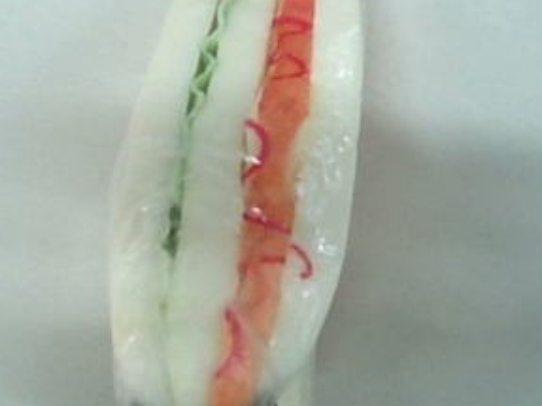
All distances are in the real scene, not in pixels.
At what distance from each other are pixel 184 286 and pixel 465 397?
0.145 meters

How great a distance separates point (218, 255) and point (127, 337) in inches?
0.88

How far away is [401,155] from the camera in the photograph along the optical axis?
225 mm

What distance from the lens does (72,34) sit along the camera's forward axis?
21.6 centimetres

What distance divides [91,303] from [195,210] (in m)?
0.108

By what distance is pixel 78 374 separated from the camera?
0.809 ft

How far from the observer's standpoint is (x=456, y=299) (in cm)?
23.8

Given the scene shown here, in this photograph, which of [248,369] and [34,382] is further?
[34,382]

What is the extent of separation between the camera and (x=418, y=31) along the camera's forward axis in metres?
0.215

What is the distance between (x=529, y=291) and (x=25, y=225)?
16.2cm

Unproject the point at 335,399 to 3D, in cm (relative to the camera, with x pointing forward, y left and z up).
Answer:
(24.8, -2.1, -6.5)

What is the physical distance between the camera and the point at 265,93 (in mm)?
162

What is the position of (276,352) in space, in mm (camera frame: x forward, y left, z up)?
(136, -1, -27)

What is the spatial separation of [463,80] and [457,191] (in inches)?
1.37

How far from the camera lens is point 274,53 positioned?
0.169 meters

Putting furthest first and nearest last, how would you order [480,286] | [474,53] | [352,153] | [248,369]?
[480,286]
[474,53]
[352,153]
[248,369]

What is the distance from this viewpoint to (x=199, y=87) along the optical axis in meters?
0.164

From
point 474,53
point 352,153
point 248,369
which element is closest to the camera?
point 248,369

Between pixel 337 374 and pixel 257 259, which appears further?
pixel 337 374

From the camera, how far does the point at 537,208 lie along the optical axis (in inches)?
9.04

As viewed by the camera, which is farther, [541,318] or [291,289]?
[541,318]

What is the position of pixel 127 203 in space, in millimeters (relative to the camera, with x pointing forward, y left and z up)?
(149, 29, 0)

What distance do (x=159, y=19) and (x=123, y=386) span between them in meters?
0.120
